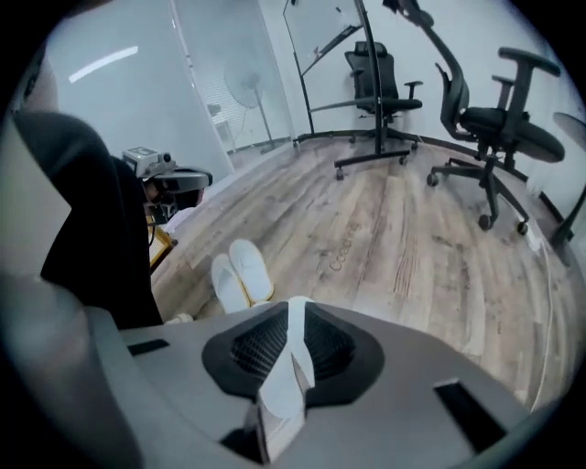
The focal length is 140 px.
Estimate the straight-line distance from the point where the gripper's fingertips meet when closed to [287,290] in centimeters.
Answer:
28.1

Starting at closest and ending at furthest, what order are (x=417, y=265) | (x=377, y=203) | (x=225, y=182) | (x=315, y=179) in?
(x=417, y=265), (x=377, y=203), (x=315, y=179), (x=225, y=182)

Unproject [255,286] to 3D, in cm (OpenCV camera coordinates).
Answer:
(-11.9, 14.7, 37.5)

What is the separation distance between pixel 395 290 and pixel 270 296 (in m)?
0.327

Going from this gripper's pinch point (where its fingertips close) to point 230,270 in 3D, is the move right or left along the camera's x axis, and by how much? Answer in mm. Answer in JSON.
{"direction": "left", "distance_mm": 202}

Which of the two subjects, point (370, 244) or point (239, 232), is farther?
point (239, 232)

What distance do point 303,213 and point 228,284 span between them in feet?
1.288

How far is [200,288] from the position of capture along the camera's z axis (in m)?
0.429

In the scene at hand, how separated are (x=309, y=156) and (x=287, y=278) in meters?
1.139

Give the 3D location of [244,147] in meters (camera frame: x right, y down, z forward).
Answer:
(-0.506, -0.853, 1.154)

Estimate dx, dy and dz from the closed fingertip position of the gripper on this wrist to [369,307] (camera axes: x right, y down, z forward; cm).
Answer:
(18.1, 11.9, 18.0)

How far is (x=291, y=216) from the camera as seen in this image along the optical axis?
0.590m

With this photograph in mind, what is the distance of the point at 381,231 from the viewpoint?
429 millimetres

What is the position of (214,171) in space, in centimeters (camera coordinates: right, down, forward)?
(-69.8, -54.3, 101.9)

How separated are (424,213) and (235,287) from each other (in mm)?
726

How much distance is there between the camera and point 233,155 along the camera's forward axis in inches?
43.53

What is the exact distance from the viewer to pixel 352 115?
131.5cm

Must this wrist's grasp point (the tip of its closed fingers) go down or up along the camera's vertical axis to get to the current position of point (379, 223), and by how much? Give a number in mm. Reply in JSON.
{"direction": "up", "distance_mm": 94}

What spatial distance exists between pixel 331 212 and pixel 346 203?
0.088m

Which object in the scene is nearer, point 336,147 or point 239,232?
point 239,232

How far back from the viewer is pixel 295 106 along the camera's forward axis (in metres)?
1.470

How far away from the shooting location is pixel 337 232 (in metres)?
0.473

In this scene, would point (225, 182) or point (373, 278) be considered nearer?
point (373, 278)

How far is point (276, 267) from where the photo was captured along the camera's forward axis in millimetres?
427

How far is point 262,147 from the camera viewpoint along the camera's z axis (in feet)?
4.338

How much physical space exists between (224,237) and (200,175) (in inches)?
17.35

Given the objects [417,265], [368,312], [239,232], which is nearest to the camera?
[368,312]
